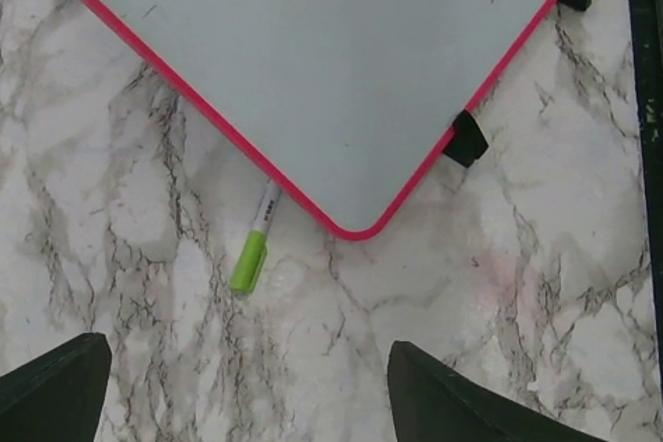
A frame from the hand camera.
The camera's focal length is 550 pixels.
For the fingertips to be even with the green marker, the arm must advance 15.5 centimetres.
The gap between the jaw tips and the whiteboard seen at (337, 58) is about 23.4 centimetres.
